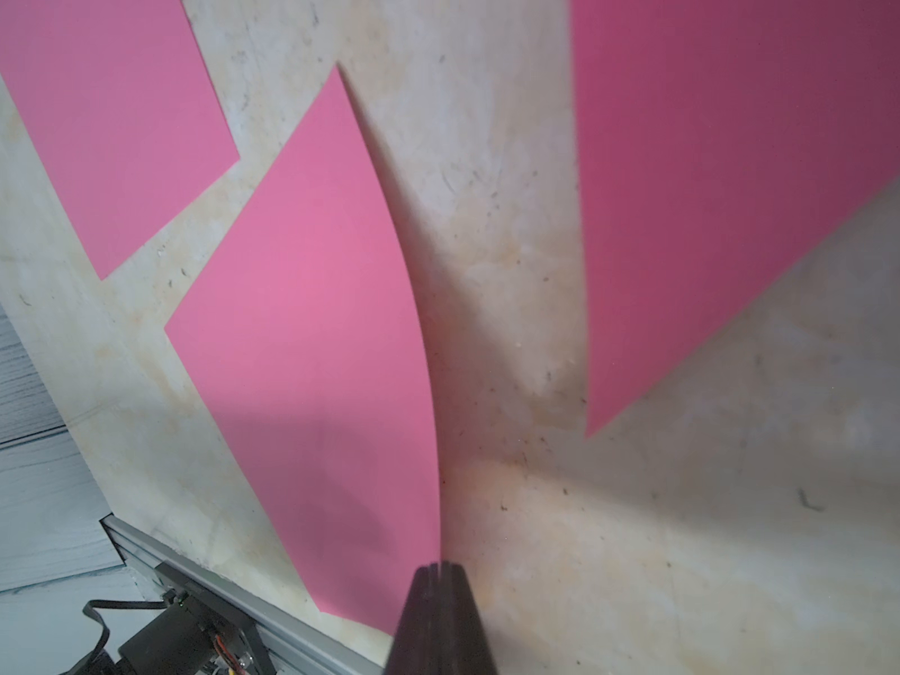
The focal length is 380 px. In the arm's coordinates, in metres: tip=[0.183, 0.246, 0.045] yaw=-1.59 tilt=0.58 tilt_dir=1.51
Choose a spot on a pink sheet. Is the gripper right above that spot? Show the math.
Pink sheet: pixel (755, 111)
Spot straight below the gripper: (504, 486)
Offset right in the image ≈ 0.038 m
Offset up in the image ≈ 0.095 m
Image right, in the arm's axes = (cos(yaw), sin(yaw)) = (cos(-1.59), sin(-1.59)) = (-0.019, -1.000)
Image up, in the arm's axes = (-sin(yaw), cos(yaw)) = (1.000, -0.019)
Move = offset right × image right + offset up × image up = 0.038 × (-0.019, -1.000) + 0.095 × (1.000, -0.019) = (0.094, -0.040) m
Target = tip + move = (0.183, 0.246) + (0.094, -0.040) = (0.277, 0.206) m
Length of the move = √(0.094² + (-0.040)²) = 0.102 m
Lined up (within 0.02 m)? 0.102 ≥ 0.02, so no
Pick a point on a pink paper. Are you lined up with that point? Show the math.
Pink paper: pixel (99, 64)
Spot straight below the gripper: (504, 486)
Offset right in the image ≈ -0.191 m
Offset up in the image ≈ 0.122 m
Image right, in the arm's axes = (cos(yaw), sin(yaw)) = (cos(-1.59), sin(-1.59)) = (-0.019, -1.000)
Image up, in the arm's axes = (-sin(yaw), cos(yaw)) = (1.000, -0.019)
Move = offset right × image right + offset up × image up = -0.191 × (-0.019, -1.000) + 0.122 × (1.000, -0.019) = (0.126, 0.189) m
Target = tip + move = (0.183, 0.246) + (0.126, 0.189) = (0.309, 0.435) m
Length of the move = √(0.126² + 0.189²) = 0.227 m
Lined up (within 0.02 m)? 0.227 ≥ 0.02, so no
